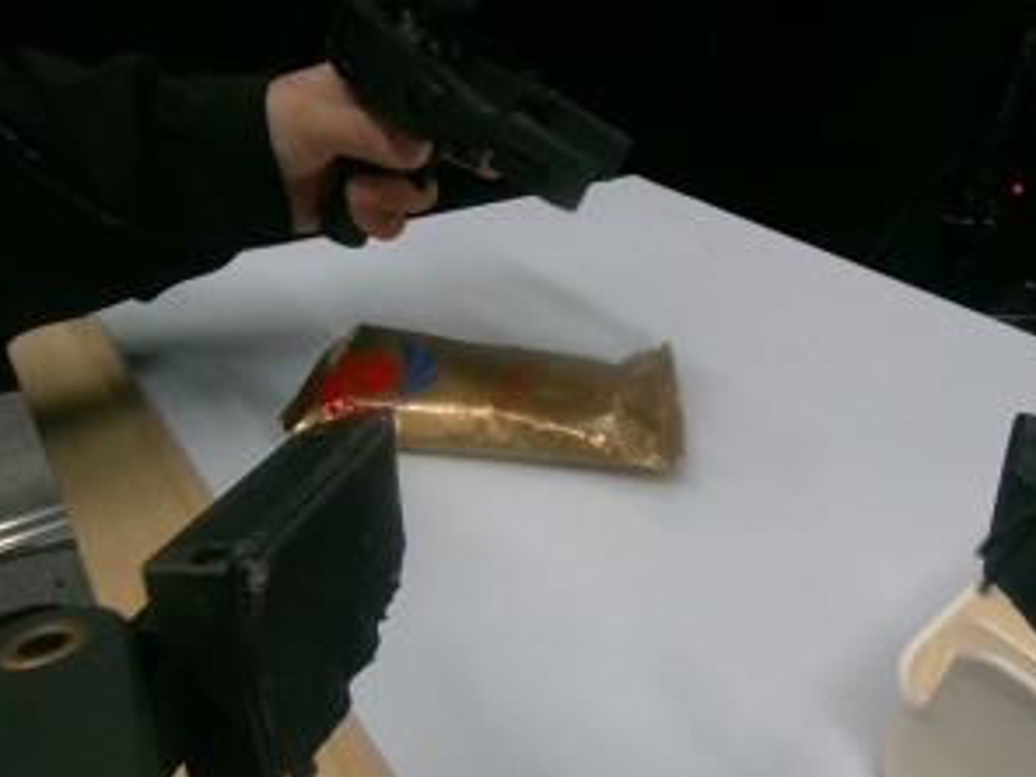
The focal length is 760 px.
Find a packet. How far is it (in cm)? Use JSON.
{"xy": [491, 404], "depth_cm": 37.3}
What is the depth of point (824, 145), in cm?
182.5
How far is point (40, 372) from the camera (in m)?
0.445
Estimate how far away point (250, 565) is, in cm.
6.1
